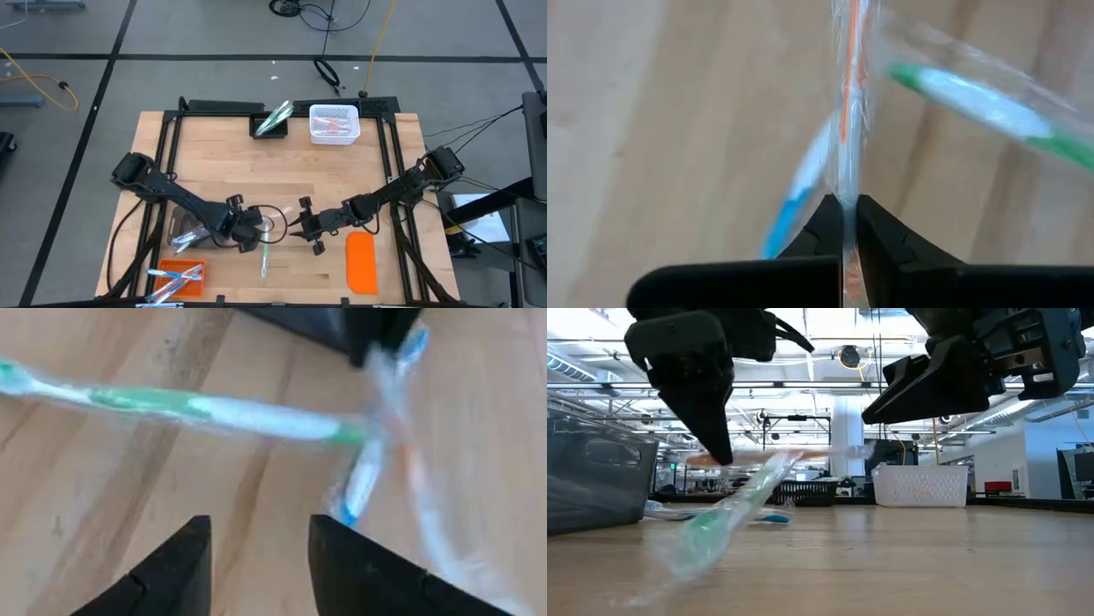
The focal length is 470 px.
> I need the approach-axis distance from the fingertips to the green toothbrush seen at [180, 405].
14.1 centimeters
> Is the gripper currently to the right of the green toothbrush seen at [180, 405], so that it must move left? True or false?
true
